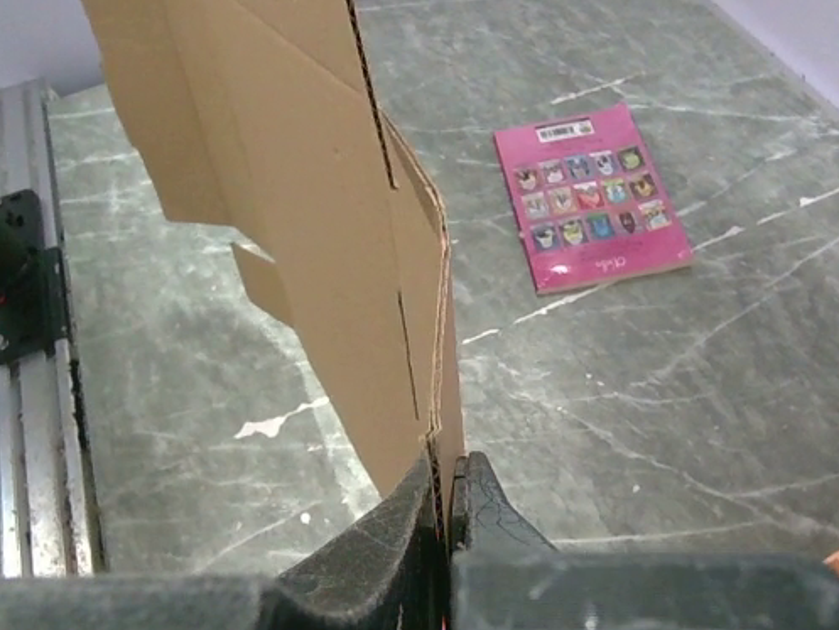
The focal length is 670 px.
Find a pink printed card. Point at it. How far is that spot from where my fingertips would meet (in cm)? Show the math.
Where the fingertips would meet: pixel (468, 458), depth: about 14.9 cm
Pink printed card: pixel (595, 215), depth: about 56.9 cm
Ahead = object depth - fingertip depth = 56.9 - 14.9 = 42.0 cm
Right of the fingertips: about 10.0 cm
Down from the fingertips: about -16.1 cm
Straight-line distance = sqrt(ahead^2 + right^2 + down^2) = sqrt(42.0^2 + 10.0^2 + (-16.1)^2) = 46.1 cm
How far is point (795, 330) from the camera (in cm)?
50.3
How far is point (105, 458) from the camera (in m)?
0.490
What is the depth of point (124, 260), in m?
0.591
